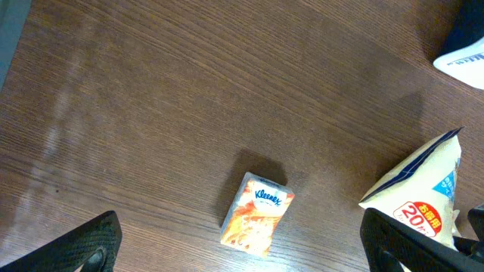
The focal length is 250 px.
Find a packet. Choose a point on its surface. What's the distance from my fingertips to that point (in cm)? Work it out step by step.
Where the fingertips would meet: pixel (240, 223), depth ≈ 9.5 cm
Packet: pixel (262, 199), depth ≈ 23.9 cm
Forward = object depth - fingertip depth = 23.9 - 9.5 = 14.4 cm
Right of the fingertips ≈ 2.0 cm
Down from the fingertips ≈ 2.8 cm
Total distance = √(forward² + right² + down²) = √(14.4² + 2.0² + 2.8²) = 14.8 cm
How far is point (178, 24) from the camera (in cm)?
23.5
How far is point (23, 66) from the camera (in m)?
0.221
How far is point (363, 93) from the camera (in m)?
0.271
